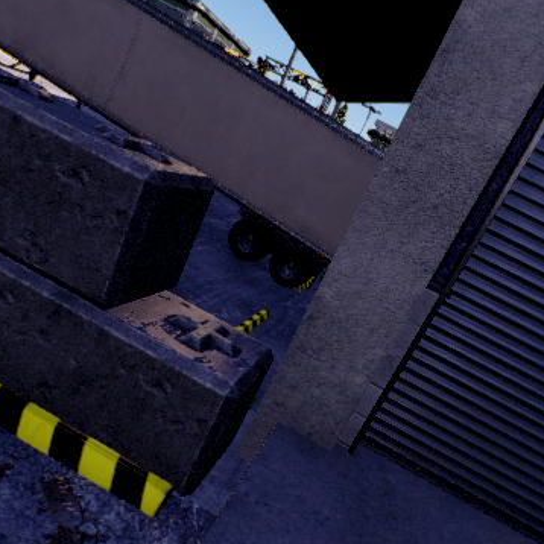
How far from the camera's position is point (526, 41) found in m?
3.10

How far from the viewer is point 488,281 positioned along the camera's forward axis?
12.0 ft

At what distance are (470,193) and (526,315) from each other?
3.62ft

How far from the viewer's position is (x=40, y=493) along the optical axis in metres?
2.80

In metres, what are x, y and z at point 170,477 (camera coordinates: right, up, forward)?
(-0.69, -1.44, 3.27)

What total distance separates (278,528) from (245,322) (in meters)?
5.97

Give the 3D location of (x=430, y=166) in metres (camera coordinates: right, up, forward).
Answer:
(1.09, 0.70, 3.34)

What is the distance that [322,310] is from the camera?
3.66 metres

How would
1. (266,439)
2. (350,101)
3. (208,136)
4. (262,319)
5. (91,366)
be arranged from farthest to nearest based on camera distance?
1. (350,101)
2. (208,136)
3. (262,319)
4. (266,439)
5. (91,366)

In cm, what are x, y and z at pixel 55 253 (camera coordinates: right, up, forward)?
(-139, 10, 328)

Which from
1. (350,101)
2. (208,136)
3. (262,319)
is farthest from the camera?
(350,101)

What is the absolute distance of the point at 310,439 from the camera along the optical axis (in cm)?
382

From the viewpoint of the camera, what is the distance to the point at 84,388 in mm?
3366

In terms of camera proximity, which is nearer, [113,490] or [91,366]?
[113,490]

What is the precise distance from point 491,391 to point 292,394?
161 centimetres

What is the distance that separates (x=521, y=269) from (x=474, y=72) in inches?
56.6

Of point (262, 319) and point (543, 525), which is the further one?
point (262, 319)

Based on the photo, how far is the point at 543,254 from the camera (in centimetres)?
353

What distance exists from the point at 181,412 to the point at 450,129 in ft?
8.48

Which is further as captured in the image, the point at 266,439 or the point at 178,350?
the point at 266,439

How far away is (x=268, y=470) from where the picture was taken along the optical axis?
10.6 feet

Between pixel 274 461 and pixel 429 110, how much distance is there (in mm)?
2627

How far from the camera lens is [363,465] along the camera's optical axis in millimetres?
3785
